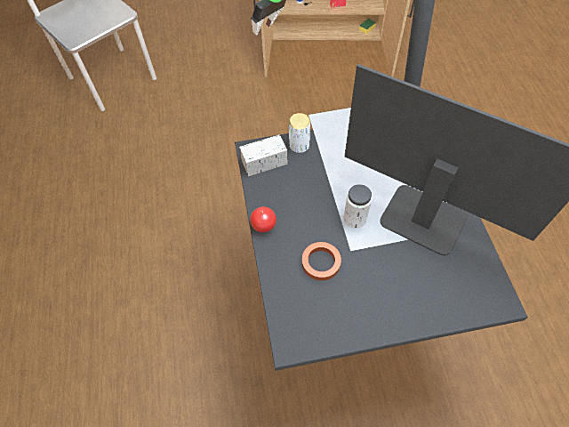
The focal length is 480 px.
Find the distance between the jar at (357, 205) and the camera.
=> 130 centimeters
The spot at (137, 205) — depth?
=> 253 centimeters
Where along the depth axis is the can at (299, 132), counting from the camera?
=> 147 centimeters
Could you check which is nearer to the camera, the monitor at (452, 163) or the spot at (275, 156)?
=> the monitor at (452, 163)
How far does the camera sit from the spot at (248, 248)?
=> 238 centimeters
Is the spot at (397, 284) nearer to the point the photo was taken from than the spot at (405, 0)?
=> yes
